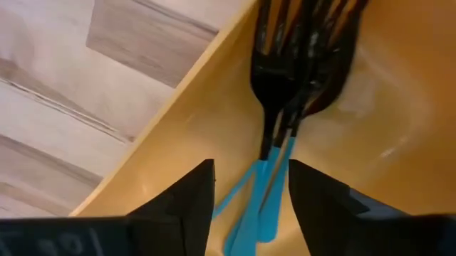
**Question:** What's the along-axis gap between the gripper tips and the teal-handled forks seen at 274,148? [meters] Answer in JSON.
**Answer:** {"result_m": 0.045}

**Question:** From the jaws, how far left or right is the teal-handled forks seen at 274,148? [meters] Answer in JSON. Use signs: + is right.
**Answer:** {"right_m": 0.018}

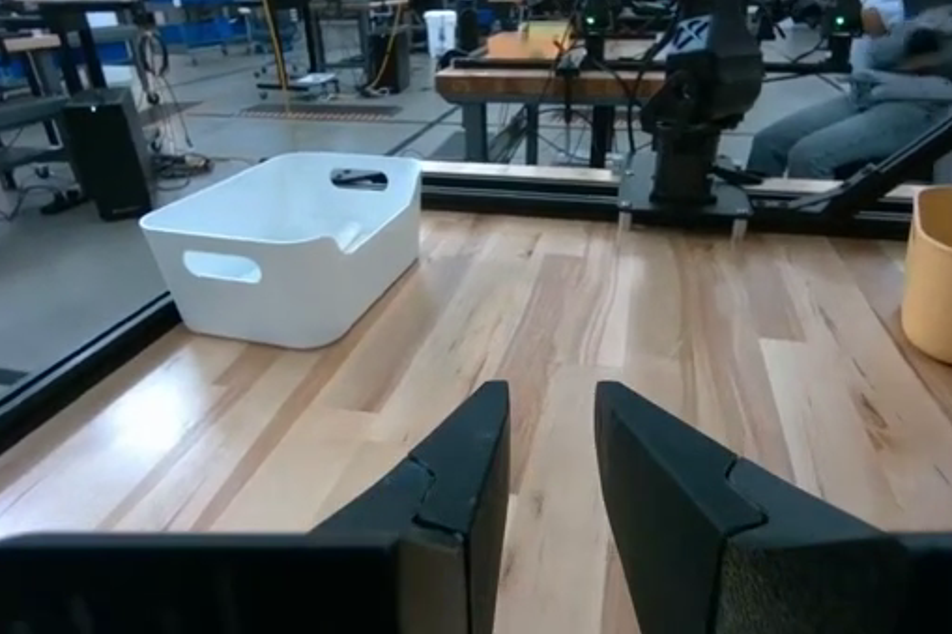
**Question:** What's the along-axis gap between the gripper tips and the white bin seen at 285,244? [meters] Answer in JSON.
**Answer:** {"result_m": 0.260}

**Question:** From the jaws, how far left or right is the white bin? [meters] Answer in JSON. Use signs: + is right.
**Answer:** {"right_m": -0.143}

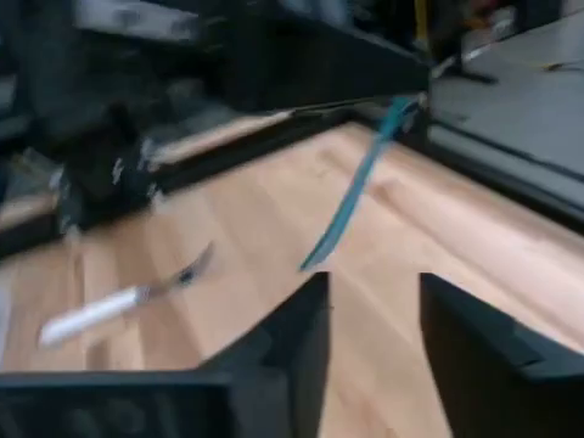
**Question:** What's the along-axis gap between the gripper tips and the white-handled fork seen at 128,302? [meters] Answer in JSON.
**Answer:** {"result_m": 0.224}

**Question:** From the jaws, how far left or right is the white-handled fork seen at 128,302? [meters] Answer in JSON. Positive means right.
**Answer:** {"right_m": -0.213}

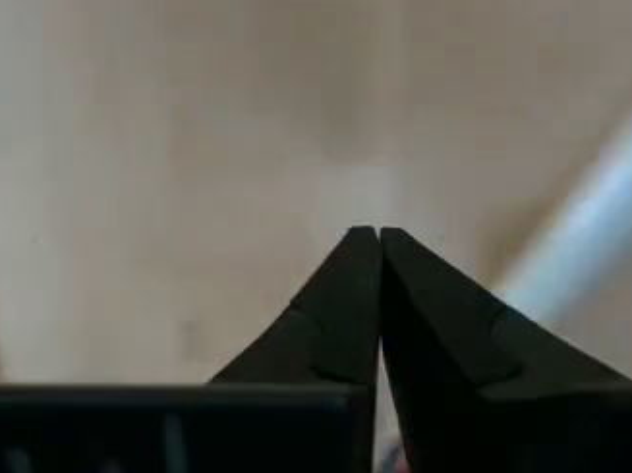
**Question:** What's the along-axis gap between the gripper tips and the white-handled utensil? [meters] Answer in JSON.
**Answer:** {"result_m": 0.018}

**Question:** From the jaws, how far left or right is the white-handled utensil? [meters] Answer in JSON. Use signs: + is right.
**Answer:** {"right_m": 0.051}

